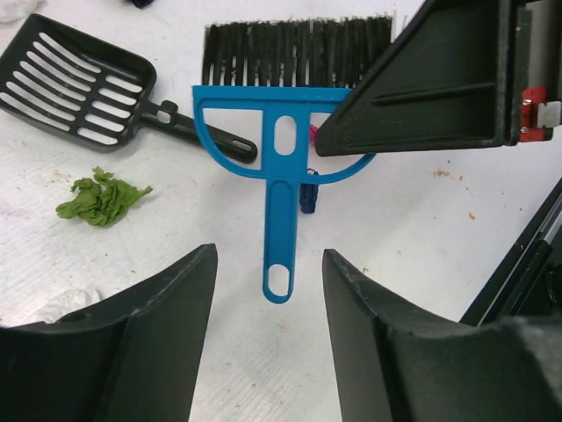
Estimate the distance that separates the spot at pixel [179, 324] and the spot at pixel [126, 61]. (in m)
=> 0.31 m
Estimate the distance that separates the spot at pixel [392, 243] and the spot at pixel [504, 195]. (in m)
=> 0.18 m
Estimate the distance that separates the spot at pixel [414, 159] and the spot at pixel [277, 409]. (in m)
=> 0.30 m
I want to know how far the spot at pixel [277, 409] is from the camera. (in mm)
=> 283 mm
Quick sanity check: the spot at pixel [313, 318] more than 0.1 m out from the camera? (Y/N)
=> Y
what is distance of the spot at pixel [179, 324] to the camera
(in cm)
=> 10 cm
